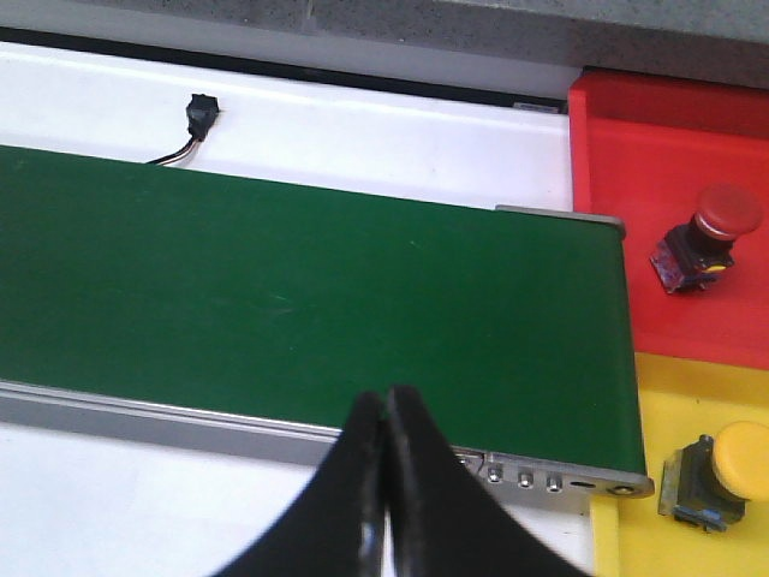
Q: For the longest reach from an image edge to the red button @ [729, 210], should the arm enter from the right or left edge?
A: left
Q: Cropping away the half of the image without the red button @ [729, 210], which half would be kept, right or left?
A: right
